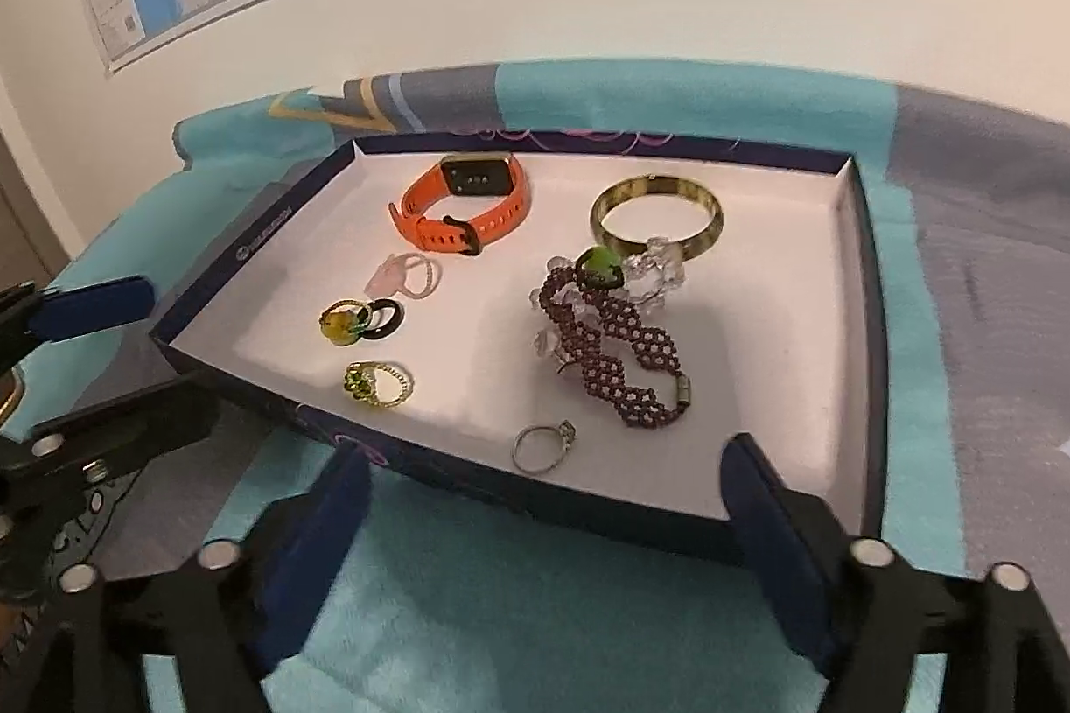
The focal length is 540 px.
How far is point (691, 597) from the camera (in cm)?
12.8
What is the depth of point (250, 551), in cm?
6.8
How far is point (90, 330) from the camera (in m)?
0.160
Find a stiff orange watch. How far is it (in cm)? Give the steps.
Pixel: (463, 174)
Opposite edges: (413, 245), (517, 163)
Apparent size = sqrt((517 - 413)^2 + (245 - 163)^2) = 132 px
True size ≈ 6.9 cm
Depth = focal length * true size / apparent size = 540 * 6.9 / 132 = 28.2 cm
